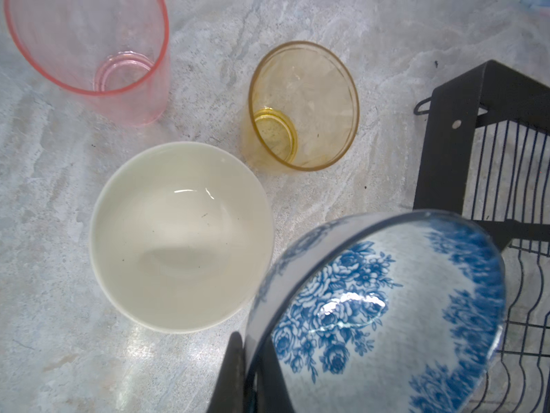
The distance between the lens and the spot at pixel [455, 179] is 24 centimetres.
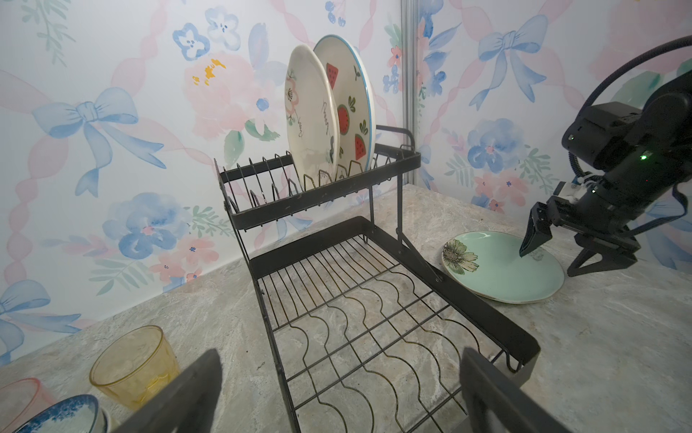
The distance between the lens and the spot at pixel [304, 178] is 42 centimetres.
